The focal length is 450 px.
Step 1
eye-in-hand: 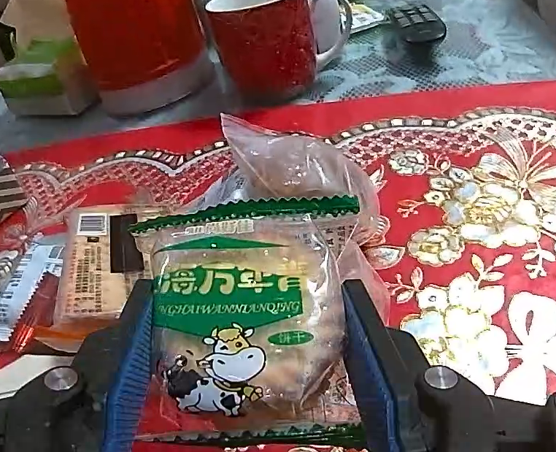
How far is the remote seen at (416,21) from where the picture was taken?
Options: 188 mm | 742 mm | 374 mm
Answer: 374 mm
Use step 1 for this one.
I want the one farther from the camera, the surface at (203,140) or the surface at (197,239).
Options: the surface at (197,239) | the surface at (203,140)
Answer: the surface at (203,140)
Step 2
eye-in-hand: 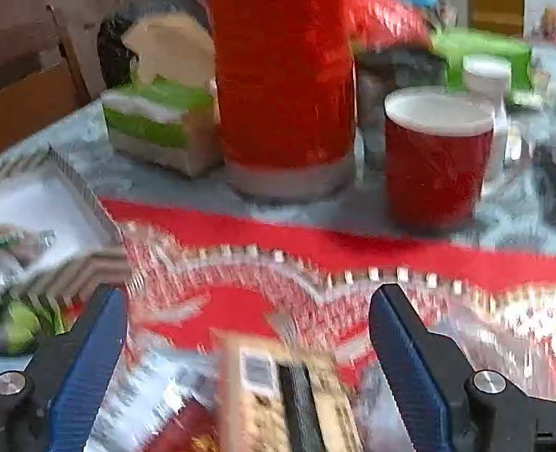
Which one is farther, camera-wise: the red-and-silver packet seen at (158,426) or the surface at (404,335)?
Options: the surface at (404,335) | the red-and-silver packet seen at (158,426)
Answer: the red-and-silver packet seen at (158,426)
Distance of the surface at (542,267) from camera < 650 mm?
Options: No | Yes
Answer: Yes
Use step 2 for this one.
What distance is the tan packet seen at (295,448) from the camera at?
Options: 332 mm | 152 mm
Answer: 152 mm
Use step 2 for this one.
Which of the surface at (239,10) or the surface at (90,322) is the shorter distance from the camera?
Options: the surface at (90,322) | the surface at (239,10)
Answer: the surface at (90,322)
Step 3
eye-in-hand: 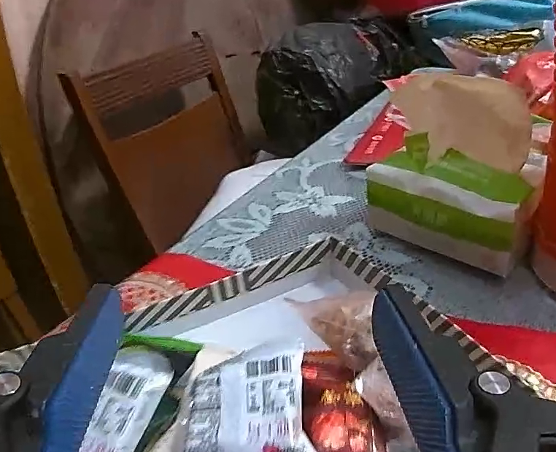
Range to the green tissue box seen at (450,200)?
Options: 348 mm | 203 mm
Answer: 348 mm
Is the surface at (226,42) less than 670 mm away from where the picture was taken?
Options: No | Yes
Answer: No
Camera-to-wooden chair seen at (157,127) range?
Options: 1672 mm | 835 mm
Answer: 835 mm
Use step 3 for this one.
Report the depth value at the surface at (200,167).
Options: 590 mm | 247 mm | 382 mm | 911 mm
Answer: 911 mm
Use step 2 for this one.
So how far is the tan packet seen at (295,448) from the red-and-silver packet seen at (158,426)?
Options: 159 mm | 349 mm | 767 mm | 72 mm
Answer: 72 mm
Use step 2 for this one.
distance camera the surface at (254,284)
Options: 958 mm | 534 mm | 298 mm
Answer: 298 mm
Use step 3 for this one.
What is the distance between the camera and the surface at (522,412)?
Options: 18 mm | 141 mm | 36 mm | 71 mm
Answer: 71 mm
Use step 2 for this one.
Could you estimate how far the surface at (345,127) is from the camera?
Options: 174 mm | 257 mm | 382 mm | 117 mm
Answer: 382 mm
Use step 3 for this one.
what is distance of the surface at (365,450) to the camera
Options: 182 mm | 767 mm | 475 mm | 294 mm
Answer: 182 mm
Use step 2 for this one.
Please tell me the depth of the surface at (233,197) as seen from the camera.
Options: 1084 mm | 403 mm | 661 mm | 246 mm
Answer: 403 mm
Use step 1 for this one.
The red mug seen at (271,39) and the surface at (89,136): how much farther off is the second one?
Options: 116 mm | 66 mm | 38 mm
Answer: 66 mm
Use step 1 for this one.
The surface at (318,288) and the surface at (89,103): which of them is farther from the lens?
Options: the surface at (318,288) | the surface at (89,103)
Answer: the surface at (89,103)
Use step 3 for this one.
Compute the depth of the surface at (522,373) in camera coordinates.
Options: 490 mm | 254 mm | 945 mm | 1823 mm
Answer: 254 mm
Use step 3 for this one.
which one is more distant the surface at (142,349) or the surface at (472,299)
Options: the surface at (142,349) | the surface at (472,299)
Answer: the surface at (472,299)
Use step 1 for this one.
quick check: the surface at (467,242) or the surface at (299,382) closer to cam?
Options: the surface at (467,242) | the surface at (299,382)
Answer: the surface at (299,382)
